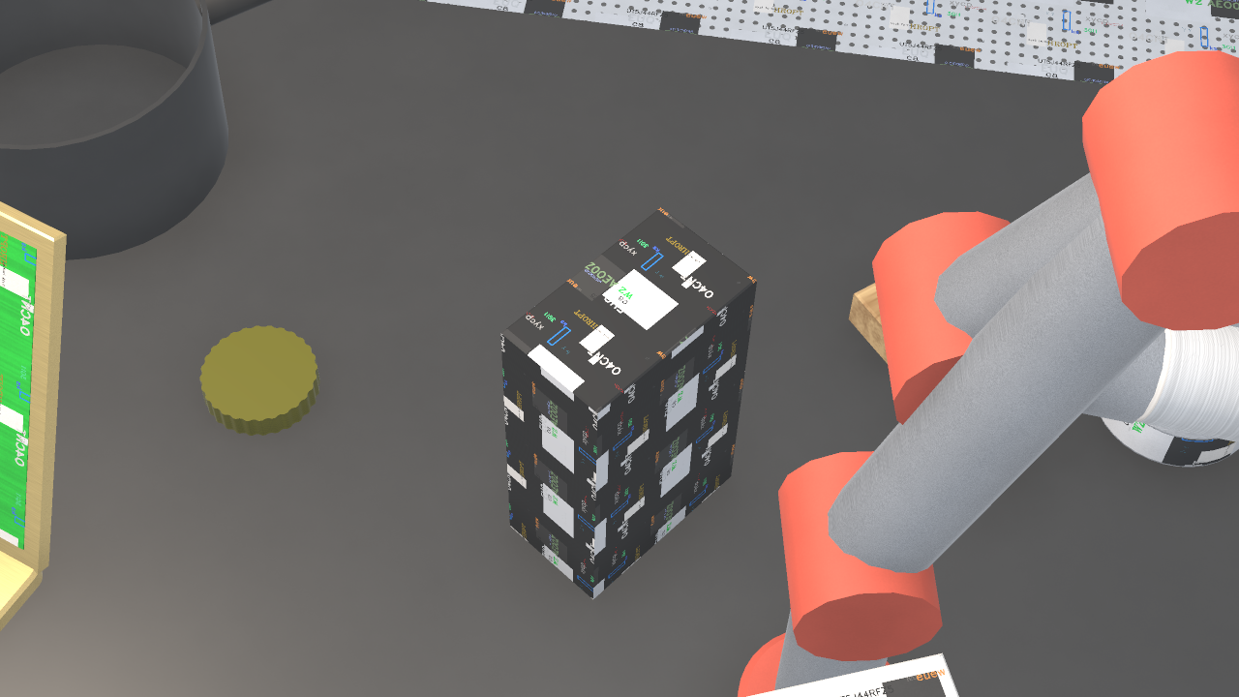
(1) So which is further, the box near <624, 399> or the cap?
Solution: cap
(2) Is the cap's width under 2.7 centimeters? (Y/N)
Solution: N
